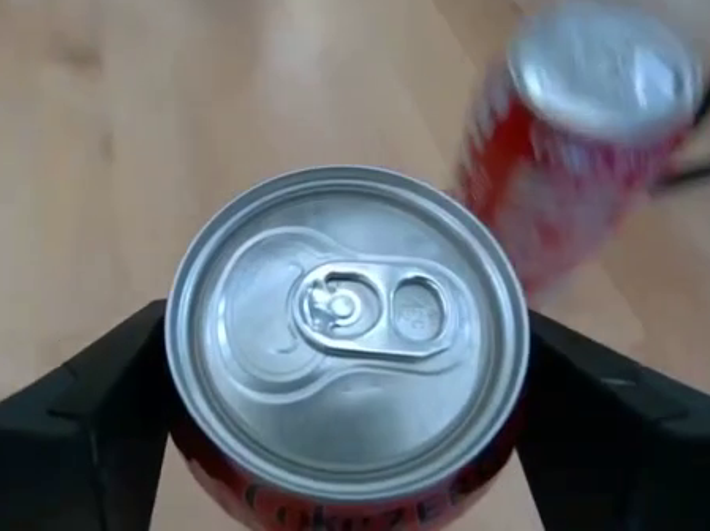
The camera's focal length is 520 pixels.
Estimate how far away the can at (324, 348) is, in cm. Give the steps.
True size ≈ 5.5 cm
Edges: (168, 350), (527, 346)
Size in the image = √((527 − 168)² + (350 − 346)²) = 359 px
Distance from the camera = focal length × true size / size in the image = 520 × 5.5 / 359 = 8.0 cm
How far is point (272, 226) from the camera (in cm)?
9.0
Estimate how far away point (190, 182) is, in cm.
31.6
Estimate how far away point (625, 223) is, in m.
0.274
